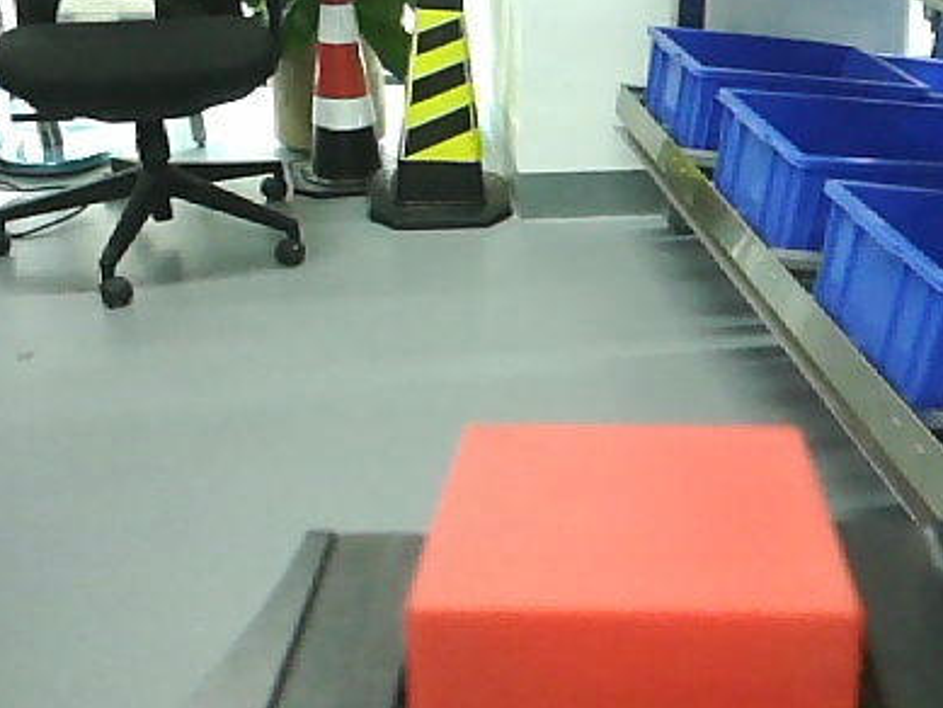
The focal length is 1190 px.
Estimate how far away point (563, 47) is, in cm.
266.0
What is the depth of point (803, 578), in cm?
8.7
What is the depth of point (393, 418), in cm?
198.6
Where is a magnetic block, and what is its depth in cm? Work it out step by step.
Location: (633, 624)
Edge pixels: (410, 664), (859, 664)
Span in the image = 859 - 410 = 449 px
Physical span ≈ 3.2 cm
Depth = focal length · physical span / span in the image = 1190 · 3.2 / 449 = 8.5 cm
